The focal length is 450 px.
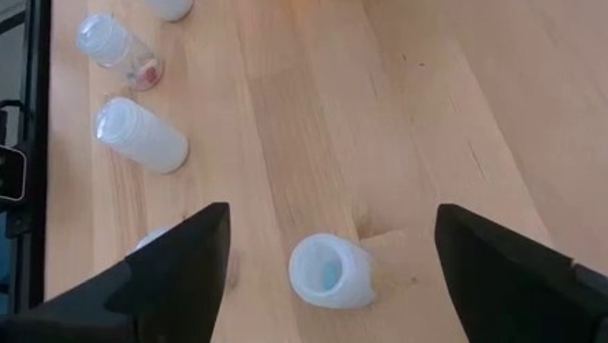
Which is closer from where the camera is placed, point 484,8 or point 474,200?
point 474,200

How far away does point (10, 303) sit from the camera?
331 mm

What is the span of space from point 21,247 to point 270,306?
8.40 inches

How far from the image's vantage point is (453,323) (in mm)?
233

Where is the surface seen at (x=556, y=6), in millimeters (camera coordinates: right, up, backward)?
(151, 99, -261)

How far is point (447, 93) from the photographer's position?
0.268m

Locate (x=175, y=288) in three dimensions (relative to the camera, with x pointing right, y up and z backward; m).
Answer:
(-0.020, -0.018, -0.069)

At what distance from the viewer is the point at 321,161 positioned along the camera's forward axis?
0.926 feet

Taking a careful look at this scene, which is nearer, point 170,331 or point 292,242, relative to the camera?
point 170,331

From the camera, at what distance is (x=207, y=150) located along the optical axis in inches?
12.34

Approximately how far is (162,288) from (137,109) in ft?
0.769

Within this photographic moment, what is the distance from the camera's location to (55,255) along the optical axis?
33.4cm

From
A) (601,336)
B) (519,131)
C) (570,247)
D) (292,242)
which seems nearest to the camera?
(601,336)

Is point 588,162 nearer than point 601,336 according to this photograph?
No

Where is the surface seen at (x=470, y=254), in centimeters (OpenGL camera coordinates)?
(3.4, -1.7, -9.2)

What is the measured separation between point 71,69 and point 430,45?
0.310 metres

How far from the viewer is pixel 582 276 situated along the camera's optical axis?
0.072 m

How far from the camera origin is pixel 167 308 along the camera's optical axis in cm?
6.6

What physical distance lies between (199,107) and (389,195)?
156 mm

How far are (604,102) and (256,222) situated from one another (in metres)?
0.209

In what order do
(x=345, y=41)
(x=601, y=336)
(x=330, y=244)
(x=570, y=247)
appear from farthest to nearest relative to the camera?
(x=345, y=41) > (x=570, y=247) > (x=330, y=244) > (x=601, y=336)

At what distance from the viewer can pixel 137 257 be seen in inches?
2.92

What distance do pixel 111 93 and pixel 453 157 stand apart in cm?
27.3
